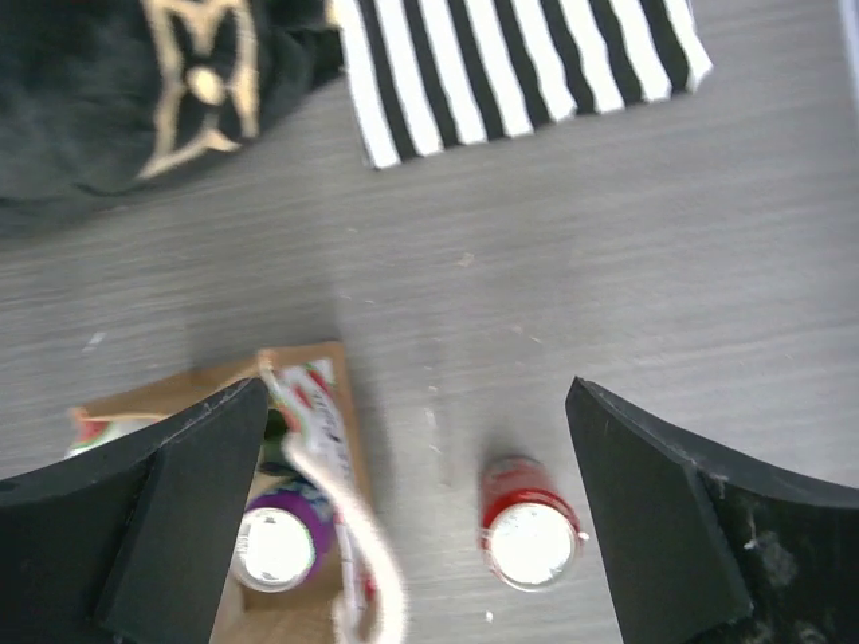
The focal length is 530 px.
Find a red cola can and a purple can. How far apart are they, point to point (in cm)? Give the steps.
Red cola can: pixel (532, 537), depth ≈ 32.1 cm
Purple can: pixel (287, 535), depth ≈ 33.5 cm
Difference in the image plane ≈ 15.3 cm
Depth difference = 33.5 - 32.1 = 1.4 cm
Total distance = √(difference in the image plane² + depth difference²) = √(15.3² + 1.4²) = 15.4 cm
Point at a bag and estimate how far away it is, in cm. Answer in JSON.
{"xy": [353, 603], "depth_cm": 30.0}
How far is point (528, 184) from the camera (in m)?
0.44
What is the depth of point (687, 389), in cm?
42.7
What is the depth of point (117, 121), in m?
0.33
